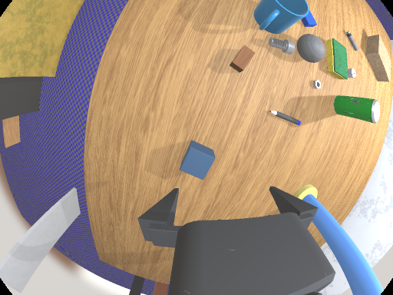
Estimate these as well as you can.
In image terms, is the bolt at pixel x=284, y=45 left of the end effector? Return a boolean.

False

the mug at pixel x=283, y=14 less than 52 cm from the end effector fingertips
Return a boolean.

True

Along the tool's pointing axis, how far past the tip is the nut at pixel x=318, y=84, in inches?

5.9 in

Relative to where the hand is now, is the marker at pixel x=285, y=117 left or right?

Right

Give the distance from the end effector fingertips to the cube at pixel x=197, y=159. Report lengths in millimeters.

113 mm

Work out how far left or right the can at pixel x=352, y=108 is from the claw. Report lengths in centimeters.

Right: 32.6 cm

